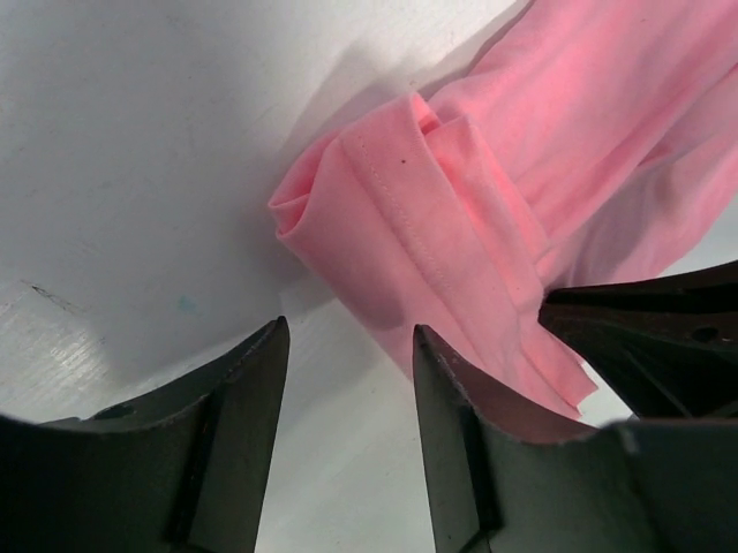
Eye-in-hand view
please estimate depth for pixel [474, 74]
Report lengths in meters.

Roughly 0.159 meters.

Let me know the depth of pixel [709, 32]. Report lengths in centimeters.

I'd estimate 22.4 centimeters.

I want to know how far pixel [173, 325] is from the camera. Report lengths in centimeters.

Roughly 13.9 centimeters.

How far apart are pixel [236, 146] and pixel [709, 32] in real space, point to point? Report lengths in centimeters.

Approximately 24.5 centimeters.

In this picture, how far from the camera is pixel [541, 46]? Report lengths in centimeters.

It's 16.7 centimeters away.

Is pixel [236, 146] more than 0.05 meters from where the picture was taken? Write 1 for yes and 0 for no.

1

